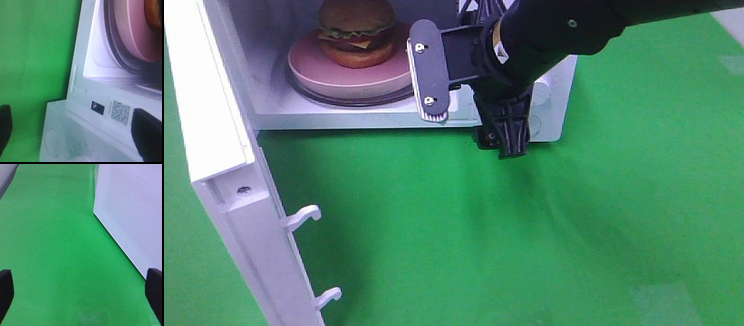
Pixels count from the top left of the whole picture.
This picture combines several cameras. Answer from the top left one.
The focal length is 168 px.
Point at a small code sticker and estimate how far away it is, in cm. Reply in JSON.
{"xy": [121, 112], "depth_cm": 18.9}
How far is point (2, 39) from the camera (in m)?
0.20
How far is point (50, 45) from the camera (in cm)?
24.3
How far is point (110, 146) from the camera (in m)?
0.16
